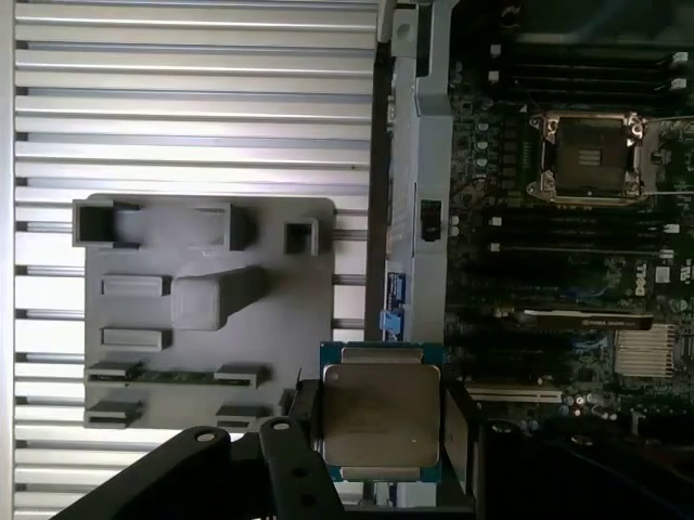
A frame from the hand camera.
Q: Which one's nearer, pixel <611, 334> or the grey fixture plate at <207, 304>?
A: Depth-wise, of pixel <611, 334> and the grey fixture plate at <207, 304>, the nearer is the grey fixture plate at <207, 304>.
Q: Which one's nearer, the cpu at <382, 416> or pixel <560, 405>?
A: Depth-wise, of the cpu at <382, 416> and pixel <560, 405>, the nearer is the cpu at <382, 416>.
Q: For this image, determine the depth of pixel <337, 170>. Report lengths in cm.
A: The depth of pixel <337, 170> is 37.6 cm.
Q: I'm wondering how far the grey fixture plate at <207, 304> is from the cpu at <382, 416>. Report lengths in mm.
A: The actual distance between the cpu at <382, 416> and the grey fixture plate at <207, 304> is close to 125 mm.
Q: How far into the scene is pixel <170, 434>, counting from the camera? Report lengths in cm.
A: Measured from the camera, pixel <170, 434> is 38.8 cm away.
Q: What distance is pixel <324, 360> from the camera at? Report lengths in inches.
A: In this image, the depth of pixel <324, 360> is roughly 6.2 in.
